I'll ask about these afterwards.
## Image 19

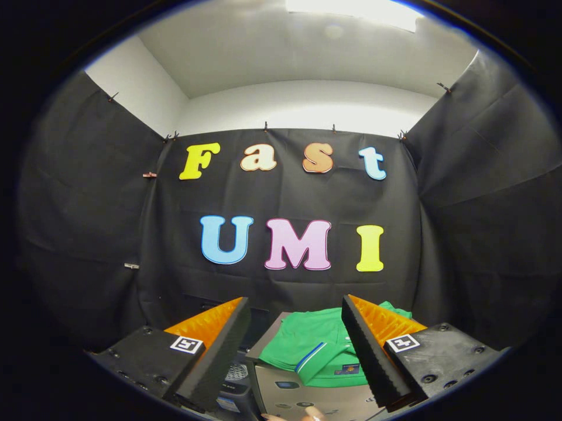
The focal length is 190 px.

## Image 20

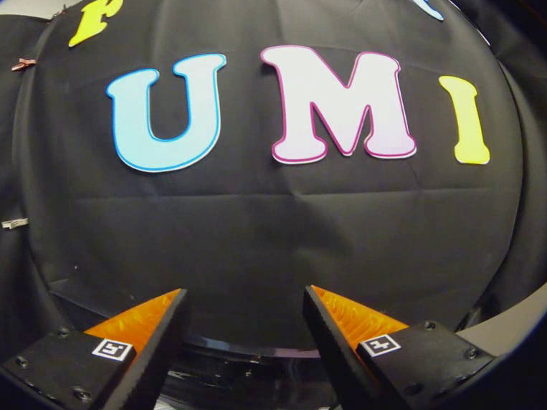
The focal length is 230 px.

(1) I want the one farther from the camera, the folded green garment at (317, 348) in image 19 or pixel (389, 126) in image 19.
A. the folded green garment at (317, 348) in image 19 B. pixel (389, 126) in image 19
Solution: B
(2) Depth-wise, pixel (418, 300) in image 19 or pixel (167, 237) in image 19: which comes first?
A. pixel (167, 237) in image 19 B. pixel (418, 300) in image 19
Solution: B
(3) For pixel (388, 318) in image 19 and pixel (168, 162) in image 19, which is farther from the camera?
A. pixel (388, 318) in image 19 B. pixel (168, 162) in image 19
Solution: B
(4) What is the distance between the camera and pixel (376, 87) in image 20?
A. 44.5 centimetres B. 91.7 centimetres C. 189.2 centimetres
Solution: A
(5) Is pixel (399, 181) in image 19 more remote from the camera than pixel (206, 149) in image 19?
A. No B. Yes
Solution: A
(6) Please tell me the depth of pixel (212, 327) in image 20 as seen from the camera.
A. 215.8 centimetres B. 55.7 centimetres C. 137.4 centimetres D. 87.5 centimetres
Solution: B
